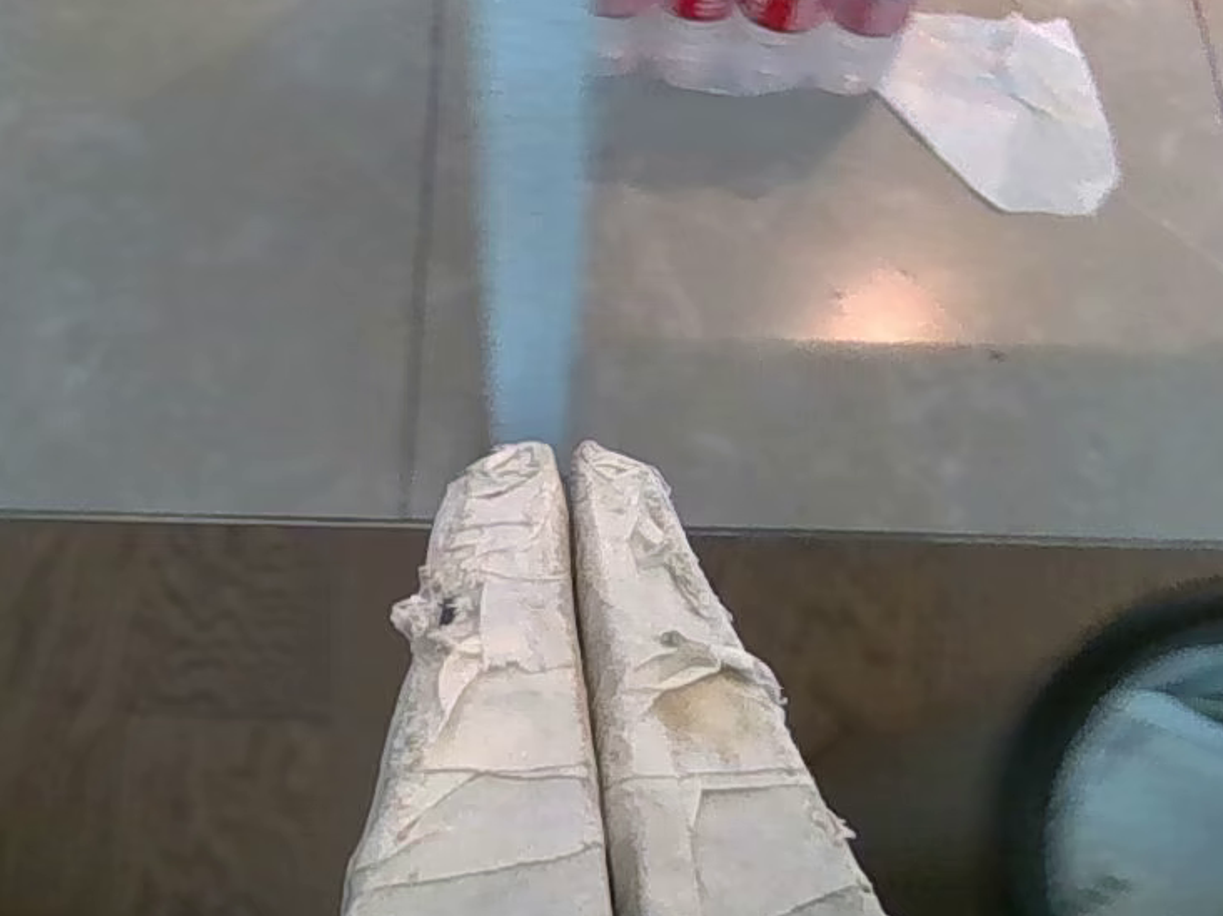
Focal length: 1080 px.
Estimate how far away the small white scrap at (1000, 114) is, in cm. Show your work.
Actual size ≈ 16.2 cm
Edge pixels: (898, 114), (1105, 114)
Size in pixels = 1105 − 898 = 207 px
Distance = focal length × actual size ÷ size in pixels = 1080 × 16.2 ÷ 207 = 84.5 cm
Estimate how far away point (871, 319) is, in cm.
76.5
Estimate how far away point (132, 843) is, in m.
0.652
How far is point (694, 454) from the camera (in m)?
0.729
